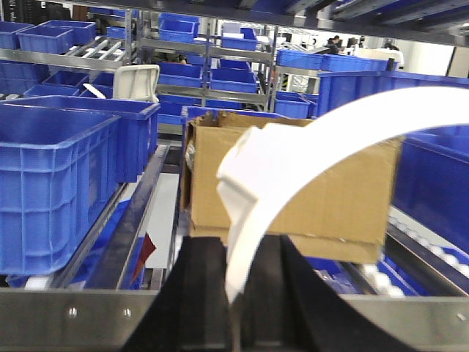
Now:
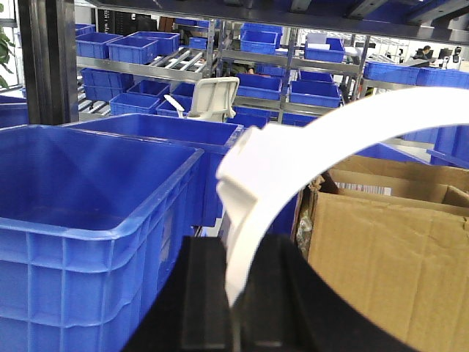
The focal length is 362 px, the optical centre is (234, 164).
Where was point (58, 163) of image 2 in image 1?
out of view
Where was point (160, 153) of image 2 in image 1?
[83, 120]
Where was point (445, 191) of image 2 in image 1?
hidden
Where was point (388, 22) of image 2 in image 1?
[269, 12]
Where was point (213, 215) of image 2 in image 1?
[134, 173]
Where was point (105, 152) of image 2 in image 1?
[33, 122]
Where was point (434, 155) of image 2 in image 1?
hidden
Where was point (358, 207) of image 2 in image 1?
[224, 134]
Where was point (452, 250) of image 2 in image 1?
hidden
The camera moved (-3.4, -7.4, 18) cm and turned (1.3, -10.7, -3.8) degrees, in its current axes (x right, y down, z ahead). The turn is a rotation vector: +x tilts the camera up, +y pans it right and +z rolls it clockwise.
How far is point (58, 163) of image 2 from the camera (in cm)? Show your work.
Match in image 1: out of view, so can't triangulate
Depth ≈ 67.8 cm
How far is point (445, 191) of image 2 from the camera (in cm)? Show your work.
Match in image 1: hidden, so can't triangulate
Depth ≈ 60.9 cm
